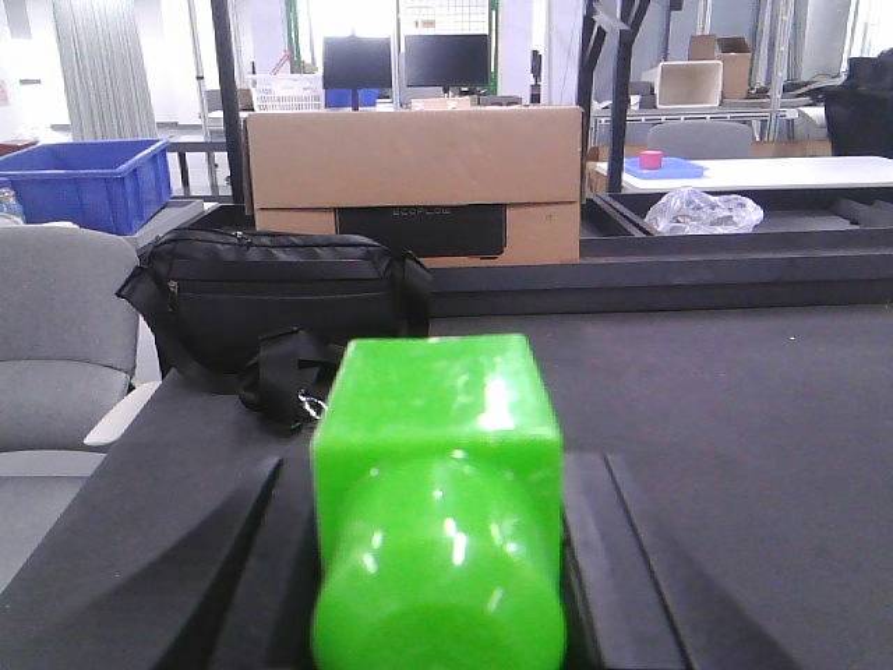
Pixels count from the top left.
Does the width of the black bag at (253, 313) exceed 20 inches? (yes/no)
No.
Which has the larger depth value, the glossy green block or the black bag at (253, 313)?
black bag
Tell me the distance between the black bag at (253, 313) and the glossy green block at (438, 438). [inches]
28.8
